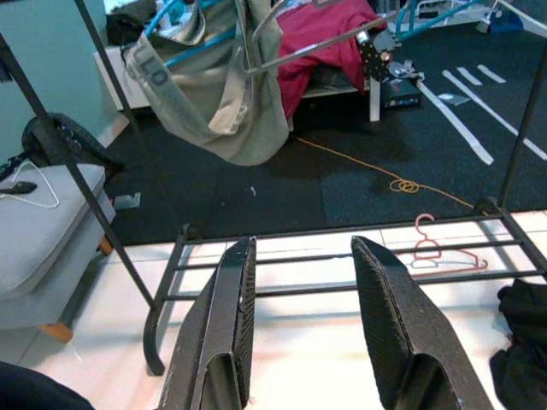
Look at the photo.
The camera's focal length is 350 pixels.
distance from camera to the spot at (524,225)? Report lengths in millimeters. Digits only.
1115
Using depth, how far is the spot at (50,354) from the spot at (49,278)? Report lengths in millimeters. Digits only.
289
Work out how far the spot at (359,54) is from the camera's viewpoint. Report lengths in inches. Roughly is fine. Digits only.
57
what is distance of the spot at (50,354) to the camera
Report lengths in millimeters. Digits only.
1029
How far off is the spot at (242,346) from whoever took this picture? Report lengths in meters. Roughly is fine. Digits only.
0.08
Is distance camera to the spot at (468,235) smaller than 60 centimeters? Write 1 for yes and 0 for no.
0
